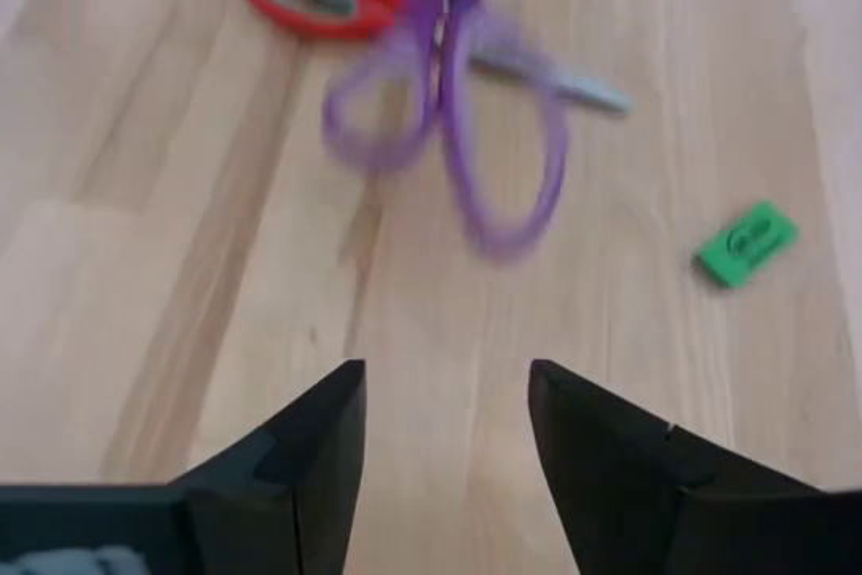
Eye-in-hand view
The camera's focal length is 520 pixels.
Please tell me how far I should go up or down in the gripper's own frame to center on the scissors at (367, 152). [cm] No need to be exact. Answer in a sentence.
The scissors at (367, 152) are 3 cm up.
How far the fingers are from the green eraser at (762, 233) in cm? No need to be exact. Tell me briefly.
About 17 cm.
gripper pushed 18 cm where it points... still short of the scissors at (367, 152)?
nope
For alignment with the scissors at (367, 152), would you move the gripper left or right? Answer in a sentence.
Pretty sure it's left.
